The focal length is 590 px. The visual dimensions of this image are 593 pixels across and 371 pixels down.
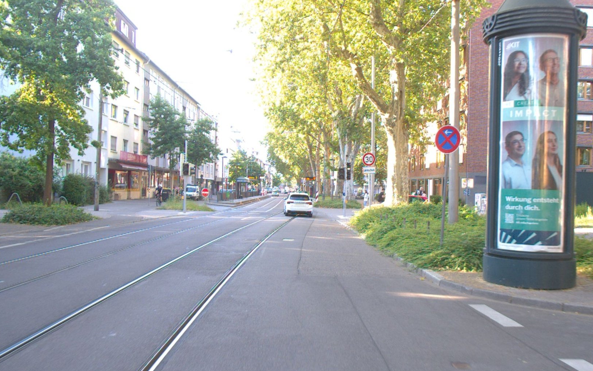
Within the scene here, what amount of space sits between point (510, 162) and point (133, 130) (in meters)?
56.3

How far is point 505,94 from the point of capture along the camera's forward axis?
32.1 ft

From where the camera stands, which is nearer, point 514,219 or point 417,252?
point 514,219

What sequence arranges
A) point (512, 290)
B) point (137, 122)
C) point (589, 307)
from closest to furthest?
point (589, 307)
point (512, 290)
point (137, 122)

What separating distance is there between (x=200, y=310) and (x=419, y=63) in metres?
21.7

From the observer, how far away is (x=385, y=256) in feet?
49.0

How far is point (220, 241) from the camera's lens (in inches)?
693

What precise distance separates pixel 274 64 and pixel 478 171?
3340 cm

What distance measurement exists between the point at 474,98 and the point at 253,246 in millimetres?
43485

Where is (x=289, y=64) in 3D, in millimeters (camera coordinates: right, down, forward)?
(-369, -5679, 28902)

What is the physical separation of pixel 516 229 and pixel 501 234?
31 centimetres

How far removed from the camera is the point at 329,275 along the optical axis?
11010 millimetres

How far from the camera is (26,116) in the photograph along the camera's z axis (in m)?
24.5

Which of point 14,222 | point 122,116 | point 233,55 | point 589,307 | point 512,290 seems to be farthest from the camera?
point 122,116

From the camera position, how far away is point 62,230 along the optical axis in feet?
72.0

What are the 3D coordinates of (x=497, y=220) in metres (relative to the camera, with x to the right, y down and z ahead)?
(3.43, 0.57, 9.89)

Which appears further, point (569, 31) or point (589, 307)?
point (569, 31)

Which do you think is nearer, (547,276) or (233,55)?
(547,276)

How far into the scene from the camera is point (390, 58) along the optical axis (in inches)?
1132

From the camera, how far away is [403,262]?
1367 centimetres

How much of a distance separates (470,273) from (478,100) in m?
46.8

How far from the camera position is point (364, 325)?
6.93m

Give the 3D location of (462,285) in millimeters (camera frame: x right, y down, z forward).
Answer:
(2858, 1647, 10027)
